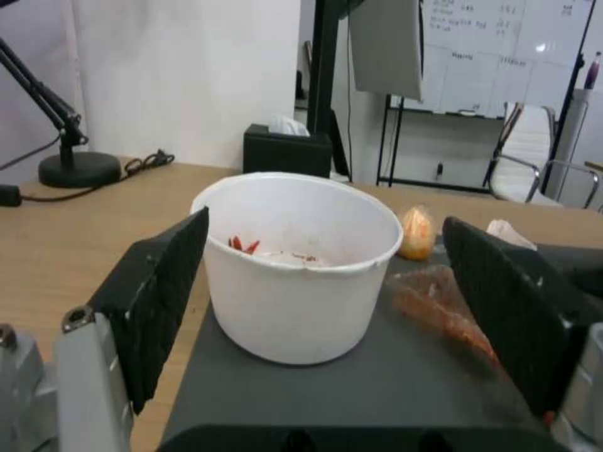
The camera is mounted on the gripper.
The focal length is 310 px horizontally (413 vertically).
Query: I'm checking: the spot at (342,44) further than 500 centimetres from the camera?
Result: No
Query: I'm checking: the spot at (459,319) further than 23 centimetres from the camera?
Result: Yes
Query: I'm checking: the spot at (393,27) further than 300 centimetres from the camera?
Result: No
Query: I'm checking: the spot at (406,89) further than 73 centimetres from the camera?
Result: Yes
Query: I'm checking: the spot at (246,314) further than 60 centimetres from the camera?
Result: No
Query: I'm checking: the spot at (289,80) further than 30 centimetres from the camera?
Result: Yes
